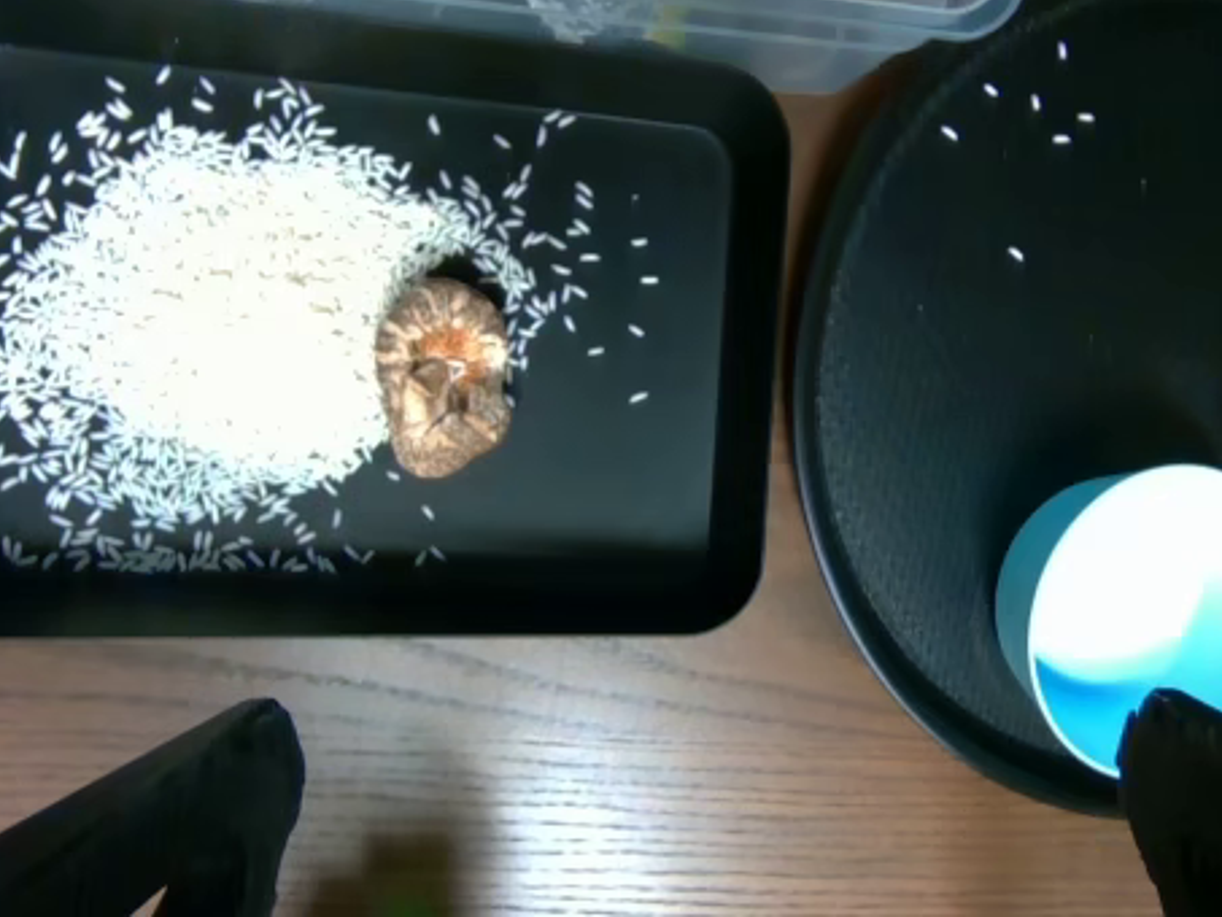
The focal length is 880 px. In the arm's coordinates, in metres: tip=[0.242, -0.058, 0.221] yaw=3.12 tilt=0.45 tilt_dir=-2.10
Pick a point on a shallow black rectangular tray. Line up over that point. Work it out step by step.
Shallow black rectangular tray: pixel (602, 524)
Going straight down, the gripper lands at: (564, 482)
Offset right in the image ≈ 0.013 m
Offset up in the image ≈ -0.017 m
Image right, in the arm's axes = (cos(yaw), sin(yaw)) = (cos(3.12), sin(3.12)) = (-1.000, 0.022)
Image up, in the arm's axes = (-sin(yaw), cos(yaw)) = (-0.022, -1.000)
Move = offset right · image right + offset up · image up = 0.013 · (-1.000, 0.022) + (-0.017) · (-0.022, -1.000) = (-0.013, 0.017) m
Goal = tip + move = (0.242, -0.058) + (-0.013, 0.017) = (0.229, -0.041) m
Length of the move = √((-0.013)² + 0.017²) = 0.021 m
Lined up already (within 0.02 m)? 0.021 ≥ 0.02, so no
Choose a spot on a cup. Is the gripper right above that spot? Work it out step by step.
Cup: pixel (1153, 581)
Going straight down, the gripper lands at: (564, 482)
Offset right in the image ≈ 0.239 m
Offset up in the image ≈ -0.044 m
Image right, in the arm's axes = (cos(yaw), sin(yaw)) = (cos(3.12), sin(3.12)) = (-1.000, 0.022)
Image up, in the arm's axes = (-sin(yaw), cos(yaw)) = (-0.022, -1.000)
Move = offset right · image right + offset up · image up = 0.239 · (-1.000, 0.022) + (-0.044) · (-0.022, -1.000) = (-0.238, 0.049) m
Goal = tip + move = (0.242, -0.058) + (-0.238, 0.049) = (0.004, -0.009) m
Length of the move = √((-0.238)² + 0.049²) = 0.243 m
Lined up (within 0.02 m)? 0.243 ≥ 0.02, so no
